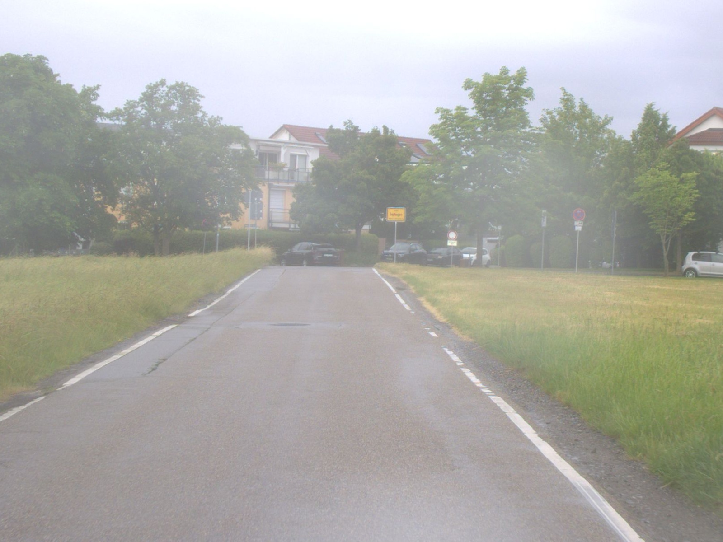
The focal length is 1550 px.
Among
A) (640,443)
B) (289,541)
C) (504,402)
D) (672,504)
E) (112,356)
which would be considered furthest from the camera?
(112,356)

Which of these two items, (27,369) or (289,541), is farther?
(27,369)

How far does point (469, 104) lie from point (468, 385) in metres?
59.9

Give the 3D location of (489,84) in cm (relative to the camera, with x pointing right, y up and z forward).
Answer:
(616, 894, 7482)

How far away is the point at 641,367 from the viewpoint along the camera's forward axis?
15.7 meters

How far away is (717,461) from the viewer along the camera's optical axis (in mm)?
9620

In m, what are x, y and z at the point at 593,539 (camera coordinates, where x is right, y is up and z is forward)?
(1.22, -1.41, 8.19)

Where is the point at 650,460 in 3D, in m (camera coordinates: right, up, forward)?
(2.10, -1.37, 11.29)

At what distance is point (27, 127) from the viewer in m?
77.6

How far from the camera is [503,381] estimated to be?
705 inches

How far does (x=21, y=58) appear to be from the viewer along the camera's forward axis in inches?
3033

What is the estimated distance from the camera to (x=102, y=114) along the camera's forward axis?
78634 mm

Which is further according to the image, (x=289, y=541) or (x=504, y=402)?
(x=504, y=402)

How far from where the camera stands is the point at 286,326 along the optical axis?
87.6 ft

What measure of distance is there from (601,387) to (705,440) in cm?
448

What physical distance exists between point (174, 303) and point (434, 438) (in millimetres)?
19695

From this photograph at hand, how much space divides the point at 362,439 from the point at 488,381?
18.8 ft

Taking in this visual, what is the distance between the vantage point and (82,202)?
3032 inches

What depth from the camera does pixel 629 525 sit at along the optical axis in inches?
349

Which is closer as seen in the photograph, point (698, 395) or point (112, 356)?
point (698, 395)

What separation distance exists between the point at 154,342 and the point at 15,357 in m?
6.31

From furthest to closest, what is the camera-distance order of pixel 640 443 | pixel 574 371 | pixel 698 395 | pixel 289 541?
pixel 574 371 → pixel 698 395 → pixel 640 443 → pixel 289 541

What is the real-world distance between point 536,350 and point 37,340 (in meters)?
6.33
